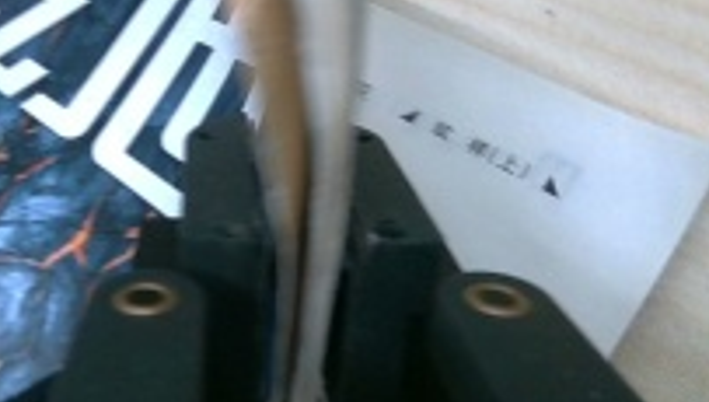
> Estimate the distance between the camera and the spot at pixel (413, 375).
Somewhere near 8.1 centimetres.
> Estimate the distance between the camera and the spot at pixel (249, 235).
Somewhere near 7.6 centimetres.
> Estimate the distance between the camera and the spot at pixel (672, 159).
Somewhere near 13.1 centimetres.
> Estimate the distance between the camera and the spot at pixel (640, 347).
Somewhere near 12.3 centimetres.
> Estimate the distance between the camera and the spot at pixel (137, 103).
Somewhere near 14.3 centimetres.
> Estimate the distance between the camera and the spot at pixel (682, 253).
Somewhere near 12.6 centimetres.
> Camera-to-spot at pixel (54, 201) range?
About 13.8 centimetres from the camera.
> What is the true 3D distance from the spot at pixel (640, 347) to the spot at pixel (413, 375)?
roughly 5.5 centimetres
